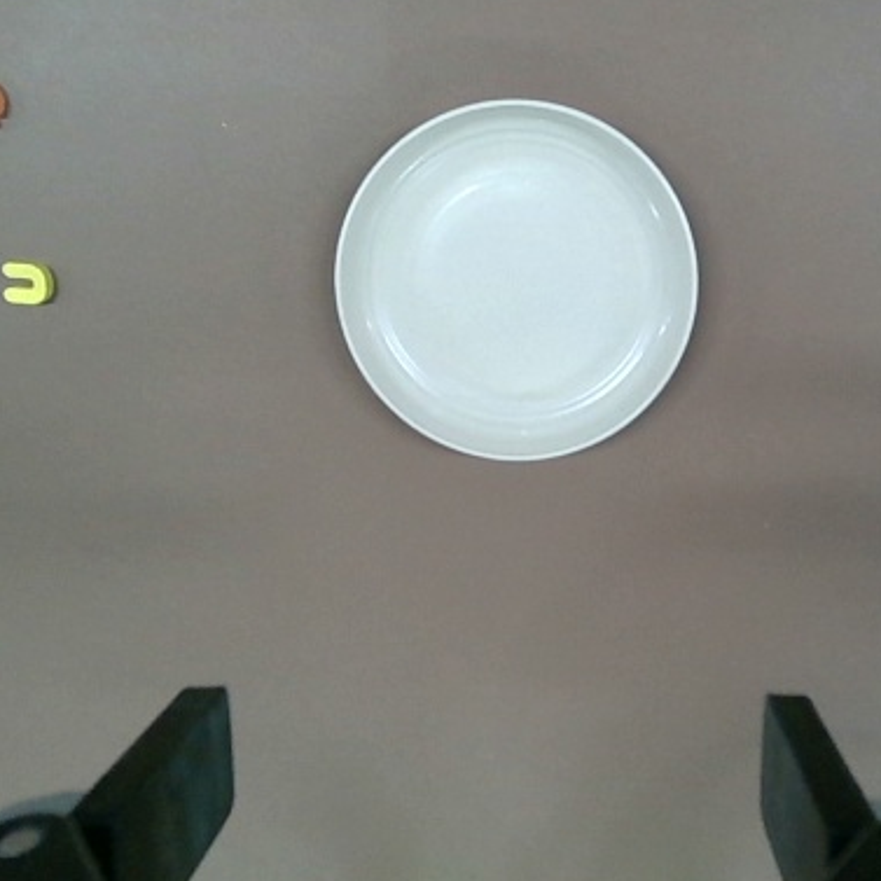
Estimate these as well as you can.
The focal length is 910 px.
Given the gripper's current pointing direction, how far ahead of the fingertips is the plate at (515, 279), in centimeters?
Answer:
36.0
